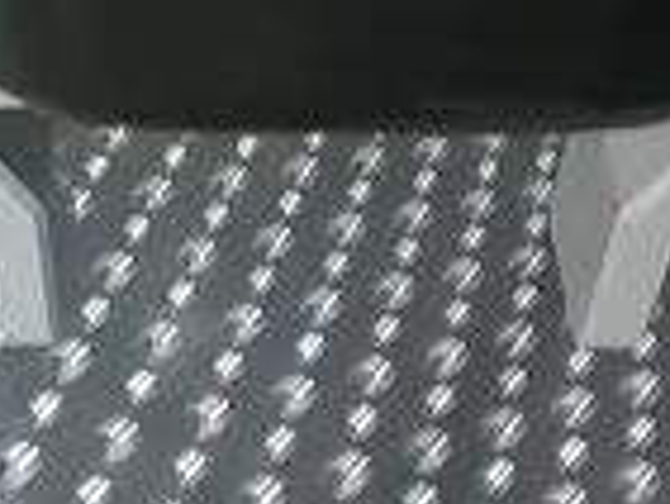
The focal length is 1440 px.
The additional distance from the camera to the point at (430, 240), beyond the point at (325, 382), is 0.044 m.
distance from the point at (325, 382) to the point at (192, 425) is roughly 0.032 m
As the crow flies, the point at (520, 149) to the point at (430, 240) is 0.052 m.
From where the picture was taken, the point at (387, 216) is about 0.333 m away.
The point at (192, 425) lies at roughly 0.268 m from the camera.
